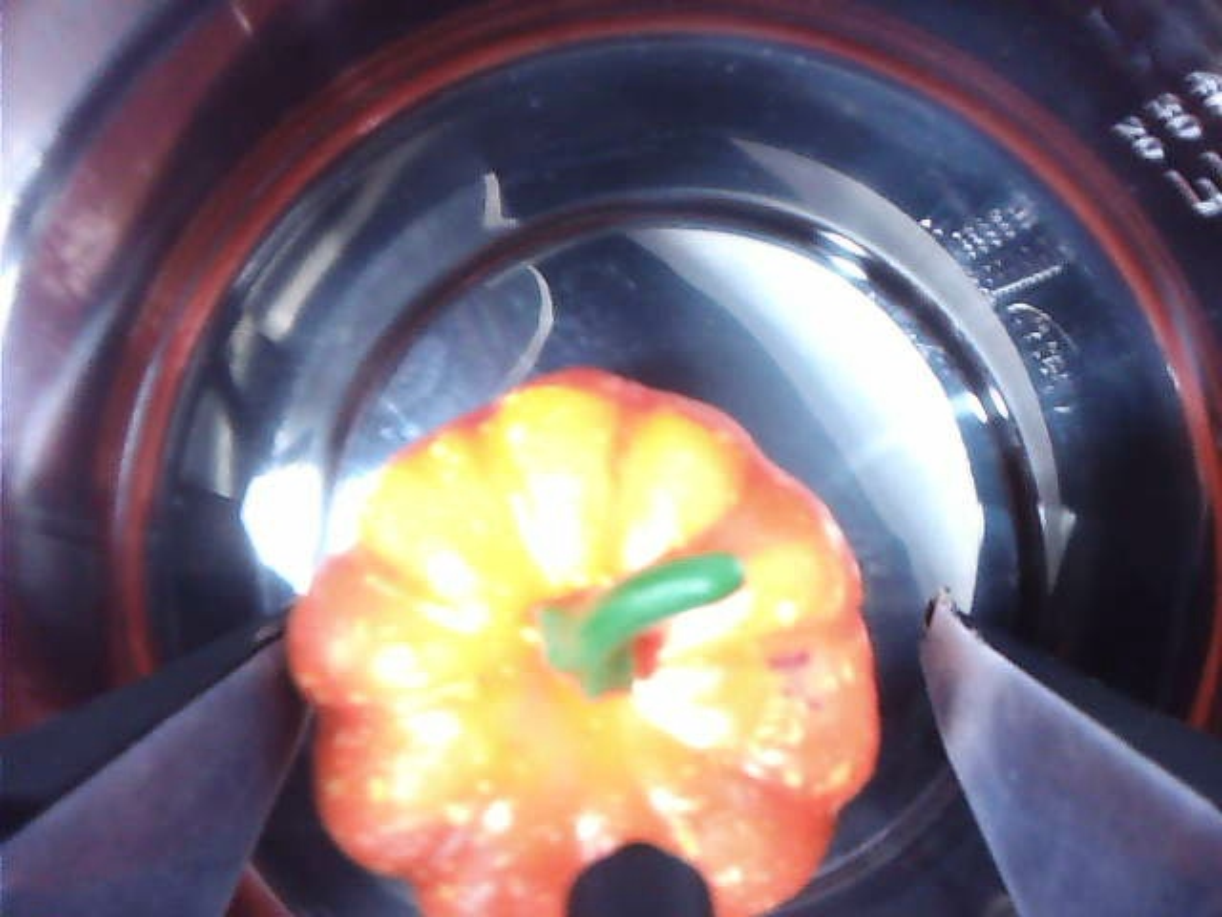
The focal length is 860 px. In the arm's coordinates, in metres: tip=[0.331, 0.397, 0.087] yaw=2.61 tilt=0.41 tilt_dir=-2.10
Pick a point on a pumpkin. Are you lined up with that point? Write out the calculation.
Pumpkin: at (583, 652)
Going straight down, the gripper lands at: (625, 622)
Offset right in the picture ≈ -0.004 m
Offset up in the picture ≈ 0.003 m
Picture right, in the arm's axes = (cos(yaw), sin(yaw)) = (cos(2.61), sin(2.61)) = (-0.862, 0.507)
Picture up, in the arm's axes = (-sin(yaw), cos(yaw)) = (-0.507, -0.862)
Move = offset right × picture right + offset up × picture up = -0.004 × (-0.862, 0.507) + 0.003 × (-0.507, -0.862) = (0.002, -0.005) m
Goal = tip + move = (0.331, 0.397) + (0.002, -0.005) = (0.333, 0.392) m
Length of the move = √(0.002² + (-0.005)²) = 0.005 m
Lined up (within 0.02 m)? 0.005 < 0.02, so yes
